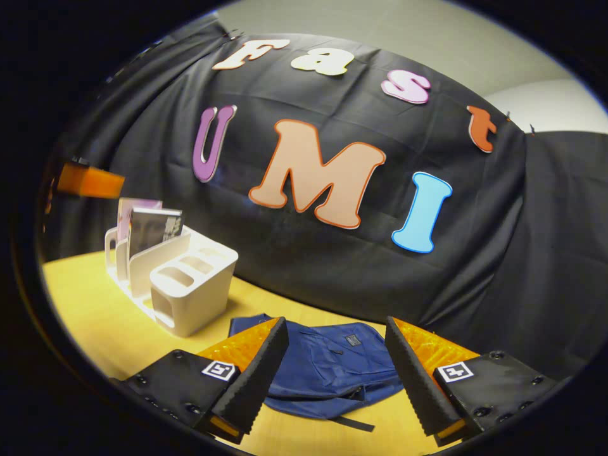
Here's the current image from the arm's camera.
depth of point column 375, row 186: 22.5 in
point column 191, row 296 depth: 11.8 in
real distance point column 453, row 335 to point column 351, row 264: 25.6 in
Euclidean point column 308, row 84–point column 358, row 158: 14.5 in
point column 308, row 84 camera distance: 21.1 in
point column 351, row 264 range from camera: 24.1 in
point column 453, row 335 z-depth: 23.6 in
measured distance point column 375, row 186 to point column 370, row 146: 5.6 in
